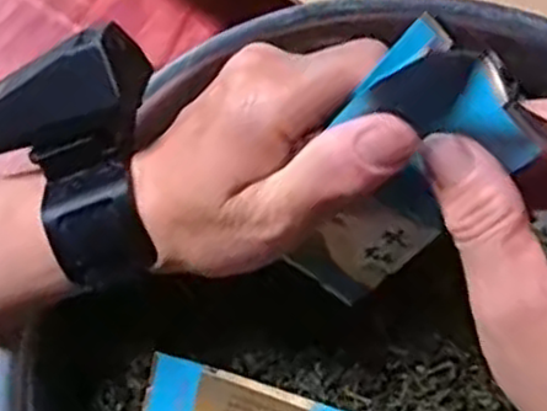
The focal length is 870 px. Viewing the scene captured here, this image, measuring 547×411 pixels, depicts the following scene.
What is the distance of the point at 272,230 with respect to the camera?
0.921ft

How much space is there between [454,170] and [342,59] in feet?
0.159

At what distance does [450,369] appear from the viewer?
1.152ft

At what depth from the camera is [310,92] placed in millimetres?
274

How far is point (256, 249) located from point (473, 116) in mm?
82

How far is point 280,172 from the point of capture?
279mm

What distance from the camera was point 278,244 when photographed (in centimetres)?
28.6

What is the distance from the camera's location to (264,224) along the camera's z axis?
0.280m

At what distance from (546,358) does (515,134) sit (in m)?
0.063

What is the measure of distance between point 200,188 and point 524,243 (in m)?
0.103

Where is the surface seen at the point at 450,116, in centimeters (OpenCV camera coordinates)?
(5.2, -2.6, 26.2)

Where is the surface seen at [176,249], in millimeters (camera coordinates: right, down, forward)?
(-34, 15, 303)

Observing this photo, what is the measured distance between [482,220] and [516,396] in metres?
0.051

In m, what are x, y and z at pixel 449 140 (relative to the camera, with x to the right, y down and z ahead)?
(0.052, -0.019, 0.263)

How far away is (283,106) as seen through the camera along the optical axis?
10.85 inches

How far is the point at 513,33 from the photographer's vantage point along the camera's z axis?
388 millimetres

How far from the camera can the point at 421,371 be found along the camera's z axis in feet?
1.162
